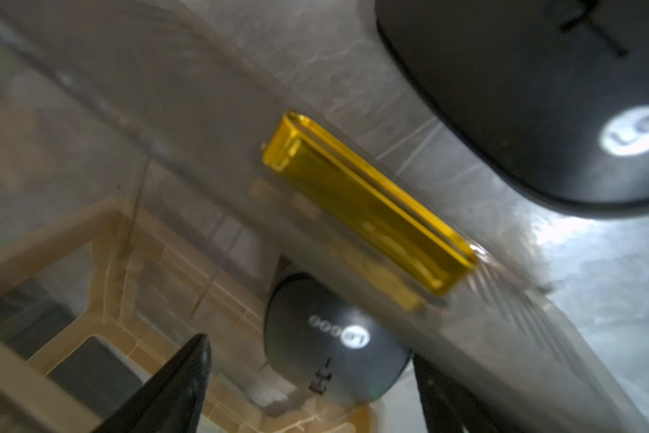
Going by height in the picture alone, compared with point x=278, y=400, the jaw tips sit higher.
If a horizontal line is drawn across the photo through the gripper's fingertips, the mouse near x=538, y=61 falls above it.
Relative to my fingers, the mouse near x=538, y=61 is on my right.
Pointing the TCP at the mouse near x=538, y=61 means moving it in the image up.
